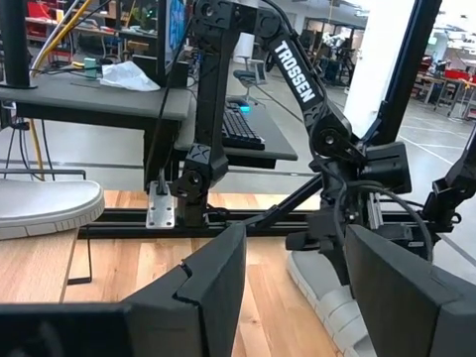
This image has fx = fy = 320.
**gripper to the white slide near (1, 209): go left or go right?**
left

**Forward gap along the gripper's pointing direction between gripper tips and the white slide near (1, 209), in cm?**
19.5

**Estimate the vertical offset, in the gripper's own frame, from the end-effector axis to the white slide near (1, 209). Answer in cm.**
down: 8.1

